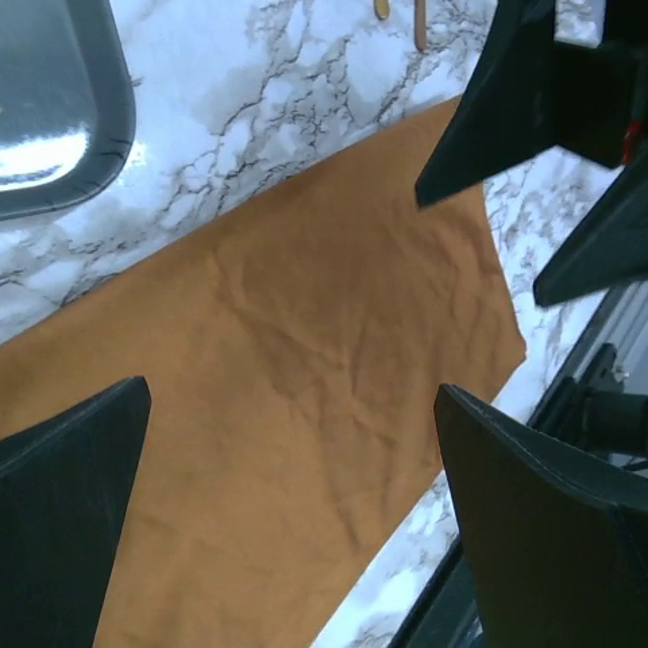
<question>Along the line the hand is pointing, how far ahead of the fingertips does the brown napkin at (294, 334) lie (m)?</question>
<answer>0.111 m</answer>
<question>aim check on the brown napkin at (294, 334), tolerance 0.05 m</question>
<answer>no</answer>
